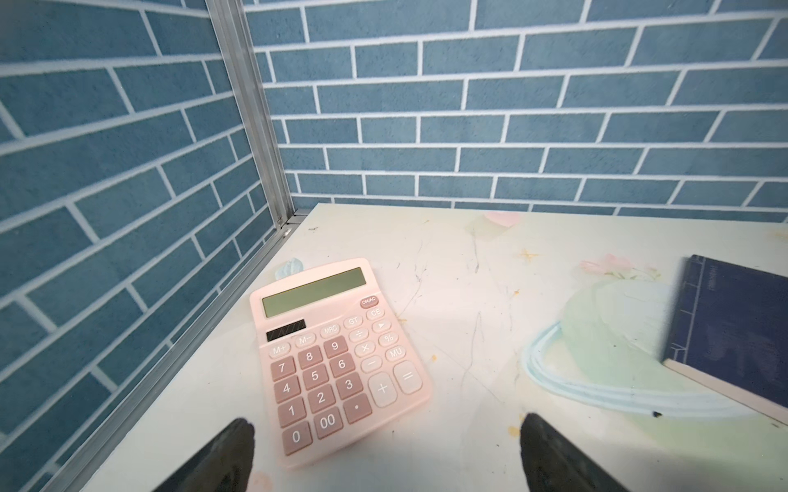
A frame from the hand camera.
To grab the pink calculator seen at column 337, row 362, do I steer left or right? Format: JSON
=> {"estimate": "left"}
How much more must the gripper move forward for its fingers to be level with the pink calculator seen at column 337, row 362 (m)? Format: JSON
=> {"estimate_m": 0.093}
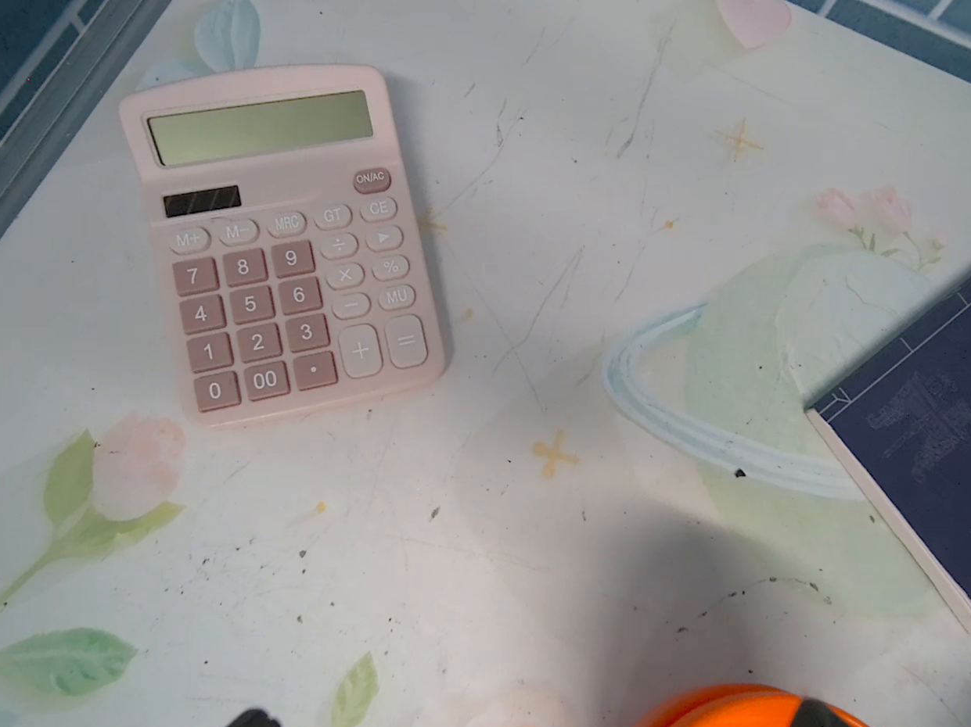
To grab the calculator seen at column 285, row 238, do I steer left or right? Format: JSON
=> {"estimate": "left"}
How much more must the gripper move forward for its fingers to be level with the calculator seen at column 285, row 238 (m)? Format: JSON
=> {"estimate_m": 0.188}
